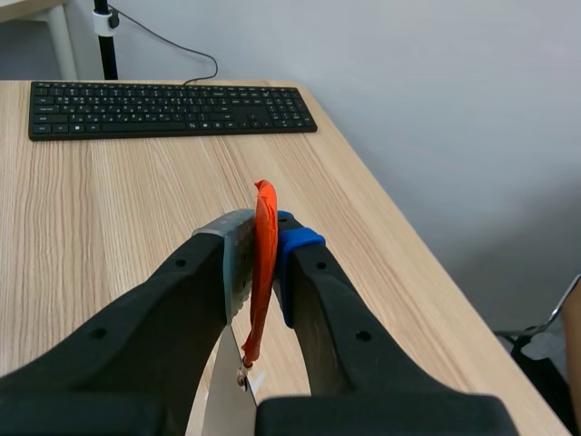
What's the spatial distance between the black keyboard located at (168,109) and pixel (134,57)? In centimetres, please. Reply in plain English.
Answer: The segment joining the black keyboard located at (168,109) and pixel (134,57) has a length of 36.3 centimetres.
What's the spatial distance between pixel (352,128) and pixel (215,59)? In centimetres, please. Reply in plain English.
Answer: The segment joining pixel (352,128) and pixel (215,59) has a length of 31.8 centimetres.
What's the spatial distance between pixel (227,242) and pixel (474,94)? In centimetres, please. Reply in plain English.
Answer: The segment joining pixel (227,242) and pixel (474,94) has a length of 65.5 centimetres.
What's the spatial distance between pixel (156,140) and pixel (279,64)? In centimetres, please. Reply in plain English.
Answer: The segment joining pixel (156,140) and pixel (279,64) has a length of 31.7 centimetres.
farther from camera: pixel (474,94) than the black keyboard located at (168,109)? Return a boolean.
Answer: True
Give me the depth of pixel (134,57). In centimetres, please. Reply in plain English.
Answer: Pixel (134,57) is at a depth of 78.9 centimetres.
